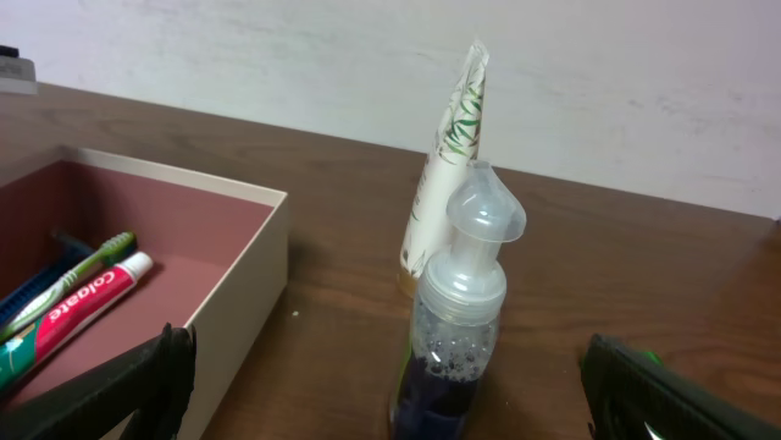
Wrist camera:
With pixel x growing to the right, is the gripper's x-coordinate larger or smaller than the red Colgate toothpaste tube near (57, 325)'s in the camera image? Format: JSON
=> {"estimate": "larger"}
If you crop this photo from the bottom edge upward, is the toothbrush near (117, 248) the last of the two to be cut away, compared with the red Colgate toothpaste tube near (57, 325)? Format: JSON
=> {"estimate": "yes"}
